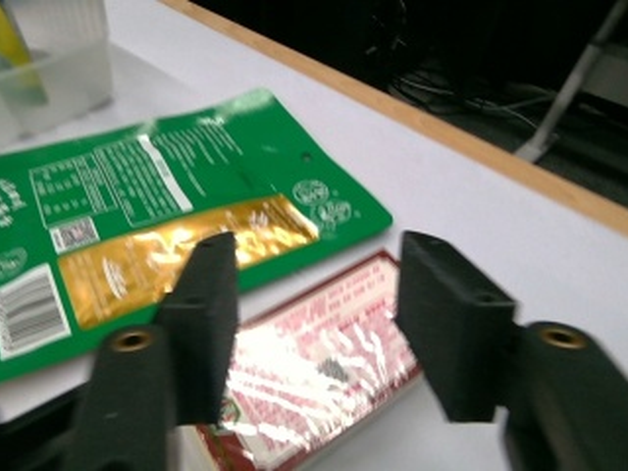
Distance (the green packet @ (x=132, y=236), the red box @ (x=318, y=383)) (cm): 12.5
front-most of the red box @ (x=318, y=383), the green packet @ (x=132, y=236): red box
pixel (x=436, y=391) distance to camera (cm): 8.4
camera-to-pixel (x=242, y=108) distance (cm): 31.8
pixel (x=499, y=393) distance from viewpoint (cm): 7.7
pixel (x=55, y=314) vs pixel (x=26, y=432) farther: pixel (x=55, y=314)
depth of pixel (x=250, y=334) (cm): 17.7
